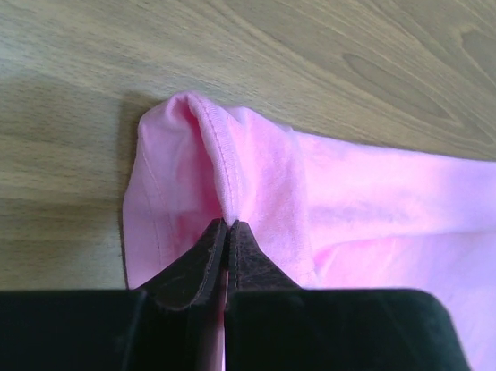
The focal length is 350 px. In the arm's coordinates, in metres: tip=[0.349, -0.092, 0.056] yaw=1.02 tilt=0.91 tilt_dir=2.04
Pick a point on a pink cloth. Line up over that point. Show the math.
Pink cloth: at (358, 210)
Spot straight below the gripper: (186, 208)
Error right in the image ≈ 0.124 m
Error up in the image ≈ -0.014 m
Image right, in the arm's axes = (cos(yaw), sin(yaw)) = (cos(1.02), sin(1.02)) = (0.523, 0.852)
Image up, in the arm's axes = (-sin(yaw), cos(yaw)) = (-0.852, 0.523)
Move = error right × image right + error up × image up = 0.124 × (0.523, 0.852) + (-0.014) × (-0.852, 0.523) = (0.077, 0.098) m
Target = tip + move = (0.349, -0.092) + (0.077, 0.098) = (0.426, 0.006) m
Length of the move = √(0.077² + 0.098²) = 0.125 m
Lined up already (within 0.02 m)? 0.125 ≥ 0.02, so no
